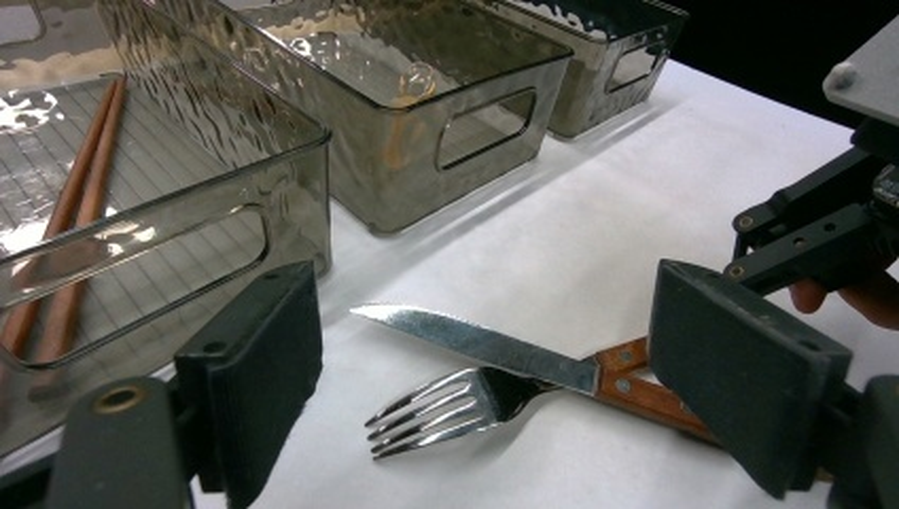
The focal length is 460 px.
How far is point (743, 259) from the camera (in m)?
0.18
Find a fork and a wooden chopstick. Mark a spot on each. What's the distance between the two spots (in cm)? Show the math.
Fork: pixel (482, 395), depth ≈ 17.4 cm
Wooden chopstick: pixel (60, 327), depth ≈ 17.8 cm
Gap in the image plane ≈ 16.6 cm
Depth gap = 17.8 − 17.4 = 0.4 cm
Distance = √(gap in the image plane² + depth gap²) = √(16.6² + 0.4²) = 16.6 cm
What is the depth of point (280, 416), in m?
0.08
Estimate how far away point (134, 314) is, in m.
0.19
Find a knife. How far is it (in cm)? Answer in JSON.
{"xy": [601, 376], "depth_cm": 18.9}
